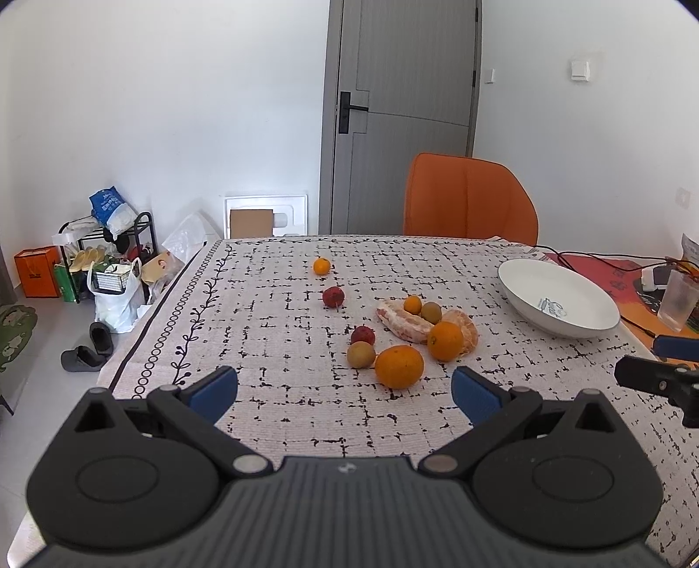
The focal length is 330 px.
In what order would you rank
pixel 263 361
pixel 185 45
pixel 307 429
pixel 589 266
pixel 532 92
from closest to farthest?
1. pixel 307 429
2. pixel 263 361
3. pixel 589 266
4. pixel 532 92
5. pixel 185 45

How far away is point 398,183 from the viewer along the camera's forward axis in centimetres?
176.5

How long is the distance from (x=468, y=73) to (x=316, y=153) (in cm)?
103.1

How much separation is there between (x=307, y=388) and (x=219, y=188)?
166.2 centimetres

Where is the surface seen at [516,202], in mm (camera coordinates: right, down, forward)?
(534, -281, 897)

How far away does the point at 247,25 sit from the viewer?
1.22 metres

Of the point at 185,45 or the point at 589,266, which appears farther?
the point at 185,45

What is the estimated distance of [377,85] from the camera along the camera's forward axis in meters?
1.49

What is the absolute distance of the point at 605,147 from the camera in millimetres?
780

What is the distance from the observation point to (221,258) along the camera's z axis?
50.5 cm

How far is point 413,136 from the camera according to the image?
1650 millimetres

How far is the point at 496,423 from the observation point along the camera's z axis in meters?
0.07

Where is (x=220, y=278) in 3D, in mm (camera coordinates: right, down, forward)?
(-183, -19, 445)

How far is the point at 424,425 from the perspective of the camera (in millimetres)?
247

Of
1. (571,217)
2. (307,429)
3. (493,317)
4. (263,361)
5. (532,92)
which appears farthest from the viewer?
(532,92)

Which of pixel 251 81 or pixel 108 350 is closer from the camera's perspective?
pixel 108 350

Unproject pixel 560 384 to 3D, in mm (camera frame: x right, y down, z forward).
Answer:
(230, 100, 284)

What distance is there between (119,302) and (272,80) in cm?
139.0

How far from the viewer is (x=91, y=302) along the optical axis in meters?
1.62

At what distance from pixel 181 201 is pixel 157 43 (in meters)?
0.98

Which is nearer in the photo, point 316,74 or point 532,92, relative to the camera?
point 532,92

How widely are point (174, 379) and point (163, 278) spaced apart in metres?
1.50

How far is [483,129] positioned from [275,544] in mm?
1971
